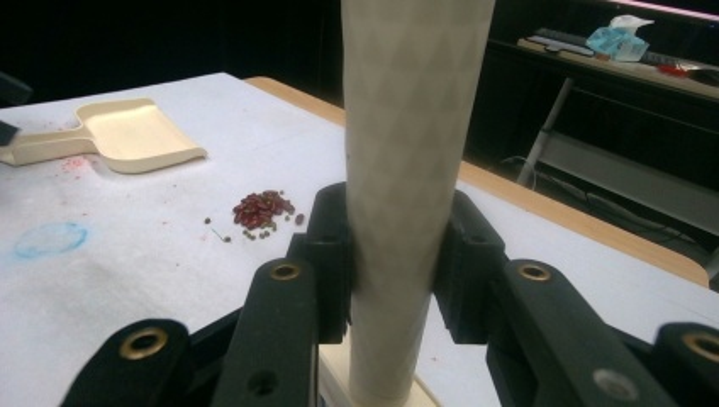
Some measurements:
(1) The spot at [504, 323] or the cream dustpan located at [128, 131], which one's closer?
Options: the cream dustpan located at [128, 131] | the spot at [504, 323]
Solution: the spot at [504, 323]
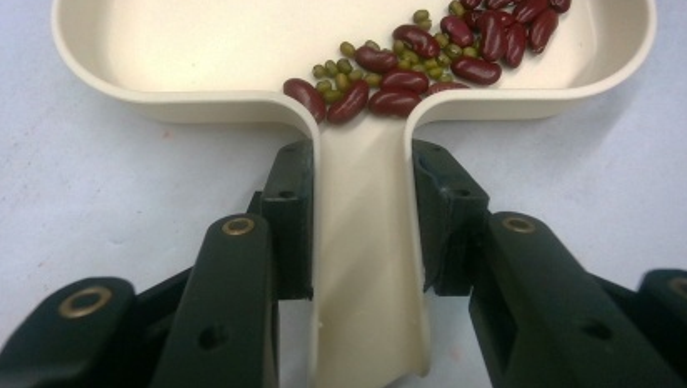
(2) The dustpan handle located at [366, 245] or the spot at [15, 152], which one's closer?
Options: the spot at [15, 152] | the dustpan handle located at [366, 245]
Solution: the dustpan handle located at [366, 245]
